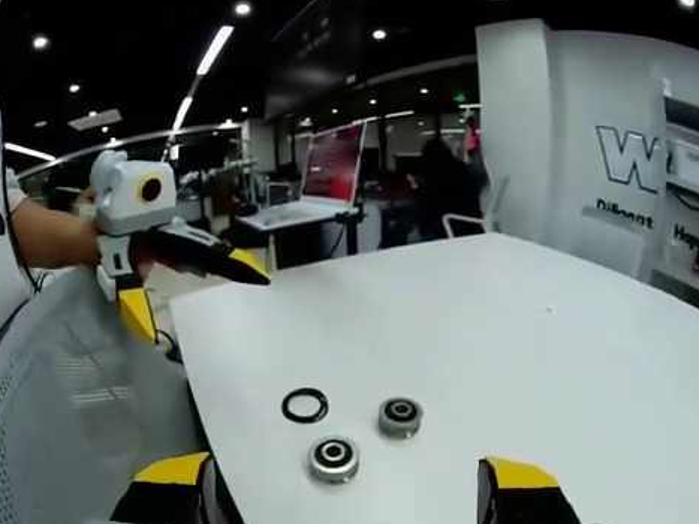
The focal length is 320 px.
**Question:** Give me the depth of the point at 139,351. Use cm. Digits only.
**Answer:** 28.2

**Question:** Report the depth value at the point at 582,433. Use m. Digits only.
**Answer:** 0.227

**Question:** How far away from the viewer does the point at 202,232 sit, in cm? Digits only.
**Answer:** 30.3

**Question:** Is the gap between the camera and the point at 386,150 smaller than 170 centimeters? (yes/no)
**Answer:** No.

